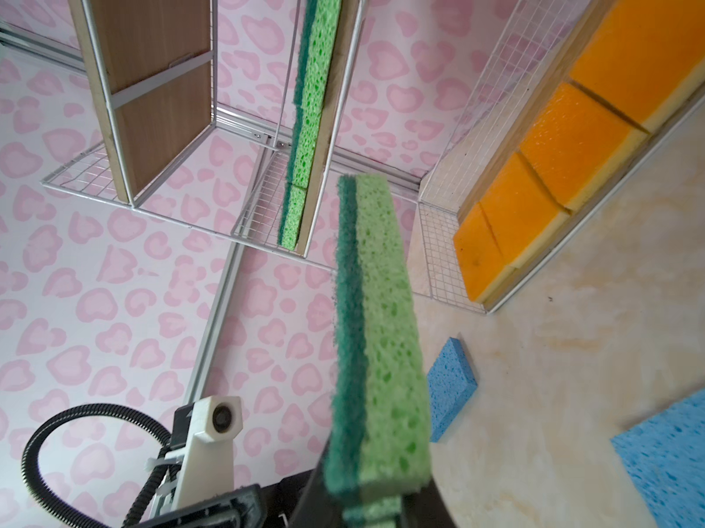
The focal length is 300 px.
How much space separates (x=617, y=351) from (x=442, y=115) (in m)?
0.50

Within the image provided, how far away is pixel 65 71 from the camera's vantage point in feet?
2.29

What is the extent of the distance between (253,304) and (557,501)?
632 mm

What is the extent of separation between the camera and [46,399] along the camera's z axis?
617mm

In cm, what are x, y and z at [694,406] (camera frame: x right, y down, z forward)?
(19.3, 7.5, 15.4)

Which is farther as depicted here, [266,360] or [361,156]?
[361,156]

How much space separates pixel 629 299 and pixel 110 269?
0.86 meters

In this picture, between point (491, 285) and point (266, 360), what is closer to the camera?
point (491, 285)

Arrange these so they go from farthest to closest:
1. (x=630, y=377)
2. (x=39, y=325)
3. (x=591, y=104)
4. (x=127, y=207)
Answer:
(x=39, y=325) > (x=127, y=207) > (x=591, y=104) > (x=630, y=377)

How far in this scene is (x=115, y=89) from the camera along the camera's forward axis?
0.24 m

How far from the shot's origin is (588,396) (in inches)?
8.79

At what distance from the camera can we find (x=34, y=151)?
2.197 feet

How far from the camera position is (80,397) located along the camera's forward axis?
62.8 centimetres

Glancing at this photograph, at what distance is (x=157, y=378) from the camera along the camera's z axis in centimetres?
65.6

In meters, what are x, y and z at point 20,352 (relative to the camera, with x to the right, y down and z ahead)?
(-0.648, 0.162, 0.620)

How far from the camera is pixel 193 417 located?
0.786ft

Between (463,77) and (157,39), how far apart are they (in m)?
0.43

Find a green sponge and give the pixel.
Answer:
[375, 342]
